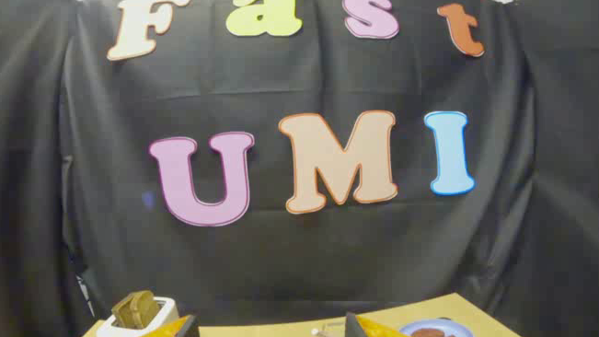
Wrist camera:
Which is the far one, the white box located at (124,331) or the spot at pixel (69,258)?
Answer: spot at pixel (69,258)
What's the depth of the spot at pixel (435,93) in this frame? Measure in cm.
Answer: 89.0
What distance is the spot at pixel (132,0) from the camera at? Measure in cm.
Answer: 75.3
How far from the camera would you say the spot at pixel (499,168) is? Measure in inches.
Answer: 35.2
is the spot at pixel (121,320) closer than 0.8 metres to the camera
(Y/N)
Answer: Y
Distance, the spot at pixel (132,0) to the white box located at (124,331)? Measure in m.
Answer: 1.100
